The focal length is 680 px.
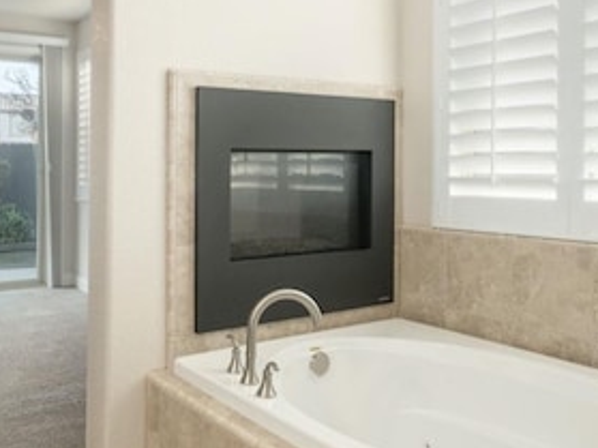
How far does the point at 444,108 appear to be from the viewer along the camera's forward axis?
2.81 meters

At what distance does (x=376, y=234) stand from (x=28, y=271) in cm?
480

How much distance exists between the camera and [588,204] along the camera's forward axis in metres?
2.32

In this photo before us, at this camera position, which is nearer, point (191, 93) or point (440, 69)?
point (191, 93)

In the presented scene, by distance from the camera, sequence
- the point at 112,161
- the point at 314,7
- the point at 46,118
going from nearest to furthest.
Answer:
the point at 112,161 < the point at 314,7 < the point at 46,118

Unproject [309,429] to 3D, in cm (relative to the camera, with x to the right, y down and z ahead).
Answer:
(2, 51, 174)

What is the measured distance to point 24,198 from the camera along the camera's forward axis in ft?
21.5

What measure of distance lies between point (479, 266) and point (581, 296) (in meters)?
0.43

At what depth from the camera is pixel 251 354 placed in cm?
211

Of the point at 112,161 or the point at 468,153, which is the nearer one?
the point at 112,161

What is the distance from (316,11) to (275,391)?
5.01ft

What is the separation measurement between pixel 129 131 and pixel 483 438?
1.55 m

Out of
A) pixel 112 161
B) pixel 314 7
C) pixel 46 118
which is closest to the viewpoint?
pixel 112 161

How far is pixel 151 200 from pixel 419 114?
1.25m

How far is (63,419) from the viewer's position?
3288 mm

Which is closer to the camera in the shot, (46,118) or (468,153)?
(468,153)

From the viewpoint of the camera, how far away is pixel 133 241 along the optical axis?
2.31 meters

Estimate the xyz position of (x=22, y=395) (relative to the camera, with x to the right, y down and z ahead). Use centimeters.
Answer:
(-147, 90, 361)

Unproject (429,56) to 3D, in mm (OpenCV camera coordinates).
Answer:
(554, -718, 2864)

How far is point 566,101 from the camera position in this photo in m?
2.35

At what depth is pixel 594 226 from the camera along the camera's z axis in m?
2.31

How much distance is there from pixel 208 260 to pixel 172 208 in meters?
0.24

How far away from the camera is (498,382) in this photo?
92.1 inches
